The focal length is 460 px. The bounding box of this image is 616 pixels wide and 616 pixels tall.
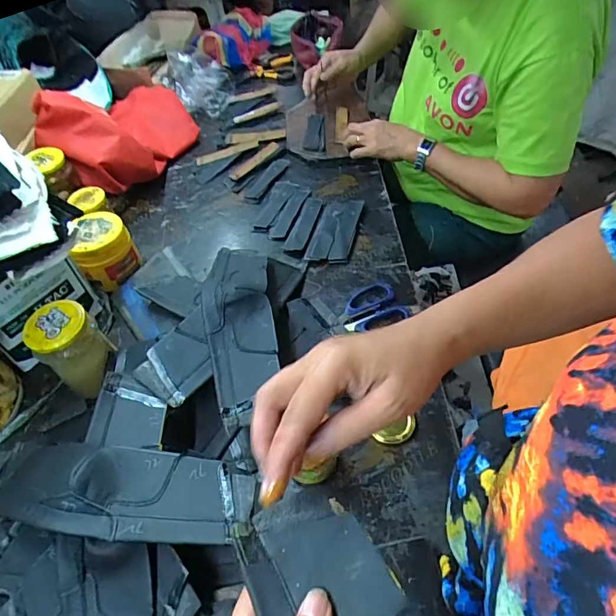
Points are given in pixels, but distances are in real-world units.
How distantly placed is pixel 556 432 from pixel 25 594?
1.701 ft

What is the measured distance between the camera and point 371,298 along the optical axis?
0.673m

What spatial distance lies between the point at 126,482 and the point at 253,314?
236mm

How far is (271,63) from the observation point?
3.829 ft

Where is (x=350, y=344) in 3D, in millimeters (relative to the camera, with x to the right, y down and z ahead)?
(26, 22, 278)

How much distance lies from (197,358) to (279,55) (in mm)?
972

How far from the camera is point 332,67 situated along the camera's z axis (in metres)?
0.941

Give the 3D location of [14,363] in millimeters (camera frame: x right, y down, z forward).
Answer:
(-410, 77, 636)

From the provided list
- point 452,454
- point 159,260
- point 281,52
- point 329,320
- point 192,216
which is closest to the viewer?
point 452,454

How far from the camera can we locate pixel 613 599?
7.69 inches

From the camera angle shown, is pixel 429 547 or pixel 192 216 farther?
pixel 192 216

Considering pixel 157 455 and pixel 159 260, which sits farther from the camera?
pixel 159 260

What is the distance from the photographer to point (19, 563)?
1.641ft

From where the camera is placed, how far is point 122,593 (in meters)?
0.427

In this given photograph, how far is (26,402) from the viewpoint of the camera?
0.628m

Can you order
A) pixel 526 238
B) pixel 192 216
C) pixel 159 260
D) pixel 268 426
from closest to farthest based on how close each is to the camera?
pixel 268 426, pixel 159 260, pixel 192 216, pixel 526 238

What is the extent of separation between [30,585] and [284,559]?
1.142ft

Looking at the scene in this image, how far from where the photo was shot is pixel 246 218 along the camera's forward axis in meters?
0.811

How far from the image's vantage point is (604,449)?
197 mm

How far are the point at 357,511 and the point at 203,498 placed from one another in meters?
0.174

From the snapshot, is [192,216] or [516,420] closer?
[516,420]

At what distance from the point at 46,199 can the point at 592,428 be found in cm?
49.7

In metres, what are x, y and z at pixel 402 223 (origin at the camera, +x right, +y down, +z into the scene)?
(0.194, -0.172, 0.932)
